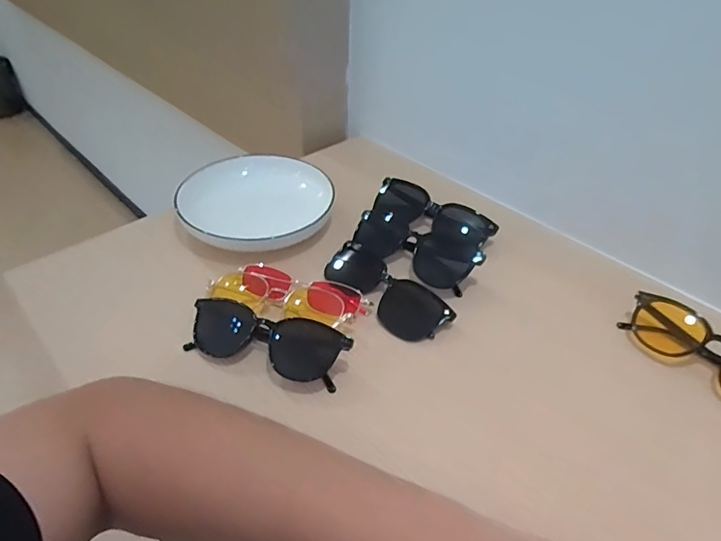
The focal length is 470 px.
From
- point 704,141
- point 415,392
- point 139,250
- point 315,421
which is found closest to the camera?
point 315,421

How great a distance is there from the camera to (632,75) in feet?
1.937

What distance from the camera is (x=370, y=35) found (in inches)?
24.76

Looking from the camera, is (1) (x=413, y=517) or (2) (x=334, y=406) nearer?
(1) (x=413, y=517)

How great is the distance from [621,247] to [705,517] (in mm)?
367

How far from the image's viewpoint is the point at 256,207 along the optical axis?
21.72 inches

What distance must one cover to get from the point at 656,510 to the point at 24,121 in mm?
2409

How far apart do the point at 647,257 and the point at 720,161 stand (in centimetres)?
13.7

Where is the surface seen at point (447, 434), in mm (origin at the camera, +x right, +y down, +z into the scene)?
(69, 130, 372)

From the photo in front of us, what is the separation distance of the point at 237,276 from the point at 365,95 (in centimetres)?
36.1

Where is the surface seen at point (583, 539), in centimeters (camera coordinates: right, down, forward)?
(14.8, 17.9, 31.6)

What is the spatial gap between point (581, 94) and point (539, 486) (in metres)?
0.495

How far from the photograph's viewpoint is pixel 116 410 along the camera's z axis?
10.69 inches

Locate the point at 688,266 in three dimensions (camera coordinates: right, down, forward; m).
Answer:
(0.408, -0.006, 0.590)

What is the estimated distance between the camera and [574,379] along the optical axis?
449 mm

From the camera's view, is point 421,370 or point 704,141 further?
point 704,141

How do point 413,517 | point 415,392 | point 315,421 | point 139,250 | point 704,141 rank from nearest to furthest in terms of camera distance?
point 413,517 → point 315,421 → point 415,392 → point 139,250 → point 704,141

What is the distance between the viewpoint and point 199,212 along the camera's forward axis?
52.6 cm

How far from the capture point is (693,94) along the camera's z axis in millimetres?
575

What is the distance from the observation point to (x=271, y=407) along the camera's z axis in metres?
0.357

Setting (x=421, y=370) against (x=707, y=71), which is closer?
(x=421, y=370)

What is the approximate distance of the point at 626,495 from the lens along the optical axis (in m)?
0.353

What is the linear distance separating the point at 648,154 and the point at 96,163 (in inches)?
102.50
